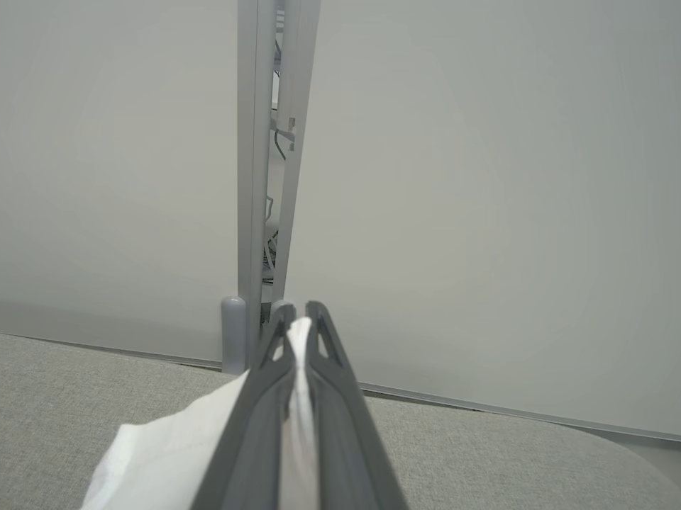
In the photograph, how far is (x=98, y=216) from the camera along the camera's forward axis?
1.384 feet

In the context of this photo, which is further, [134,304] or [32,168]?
[134,304]

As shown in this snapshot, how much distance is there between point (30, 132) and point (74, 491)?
0.413 m

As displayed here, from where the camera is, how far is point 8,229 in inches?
16.51

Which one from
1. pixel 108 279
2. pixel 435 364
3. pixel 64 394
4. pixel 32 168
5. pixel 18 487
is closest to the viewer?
pixel 18 487

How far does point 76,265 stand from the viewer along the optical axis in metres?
0.449

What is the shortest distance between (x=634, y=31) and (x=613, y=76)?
3.8 centimetres

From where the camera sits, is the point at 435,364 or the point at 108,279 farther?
the point at 435,364

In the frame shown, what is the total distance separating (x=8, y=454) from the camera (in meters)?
0.165

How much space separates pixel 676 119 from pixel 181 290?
589 mm

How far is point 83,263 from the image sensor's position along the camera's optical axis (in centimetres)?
44.9

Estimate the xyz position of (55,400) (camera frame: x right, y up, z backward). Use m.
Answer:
(-0.190, -0.097, -0.203)

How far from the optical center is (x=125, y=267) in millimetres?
457

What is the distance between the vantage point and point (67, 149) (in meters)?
0.385

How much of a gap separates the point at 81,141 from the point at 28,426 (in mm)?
333

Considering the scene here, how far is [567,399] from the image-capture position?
0.589m

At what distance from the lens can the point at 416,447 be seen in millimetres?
238

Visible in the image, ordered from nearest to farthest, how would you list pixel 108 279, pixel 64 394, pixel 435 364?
pixel 64 394 → pixel 108 279 → pixel 435 364

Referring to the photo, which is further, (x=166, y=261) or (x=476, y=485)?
(x=166, y=261)

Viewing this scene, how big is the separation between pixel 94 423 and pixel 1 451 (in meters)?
0.050

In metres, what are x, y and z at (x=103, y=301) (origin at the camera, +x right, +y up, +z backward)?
(-0.355, -0.068, -0.479)

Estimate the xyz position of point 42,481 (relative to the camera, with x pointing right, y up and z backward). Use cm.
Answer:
(-16.2, -12.4, -15.9)
